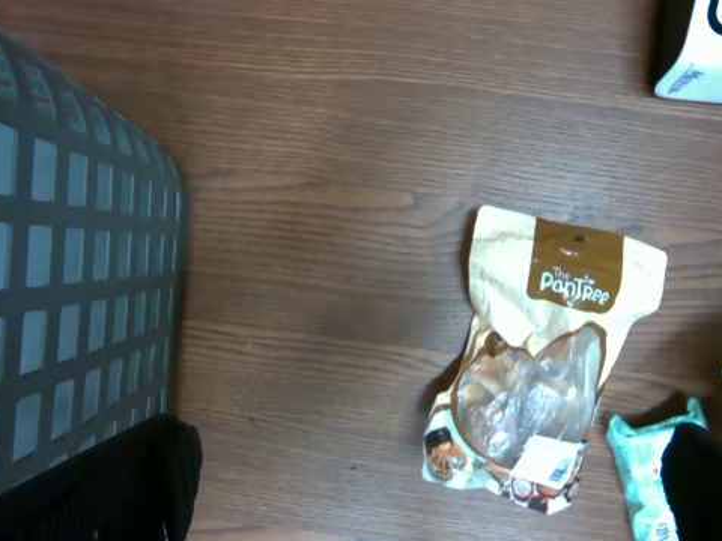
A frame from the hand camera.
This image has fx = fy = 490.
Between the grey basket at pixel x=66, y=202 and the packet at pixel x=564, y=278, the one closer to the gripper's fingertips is the grey basket.
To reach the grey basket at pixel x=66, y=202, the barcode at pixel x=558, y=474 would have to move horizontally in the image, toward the left.
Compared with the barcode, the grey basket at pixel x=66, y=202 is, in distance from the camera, closer.
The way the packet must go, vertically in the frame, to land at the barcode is down.
